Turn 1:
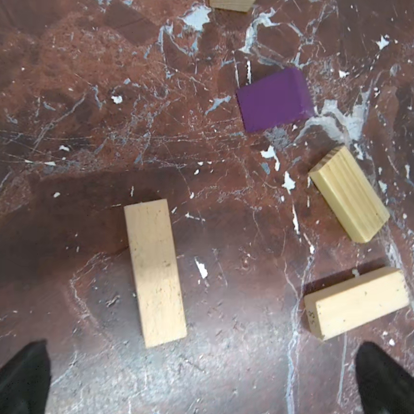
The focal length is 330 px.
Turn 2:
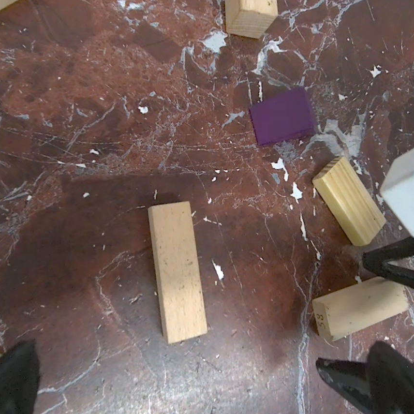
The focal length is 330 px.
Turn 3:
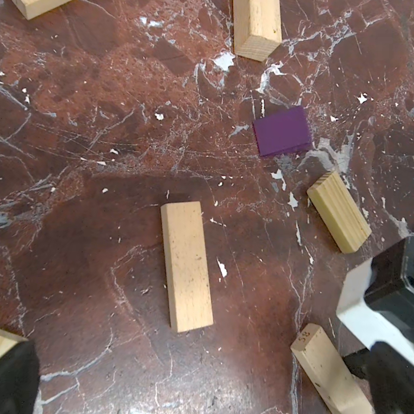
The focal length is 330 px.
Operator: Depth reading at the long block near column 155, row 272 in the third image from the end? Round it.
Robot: Around 0.19 m.
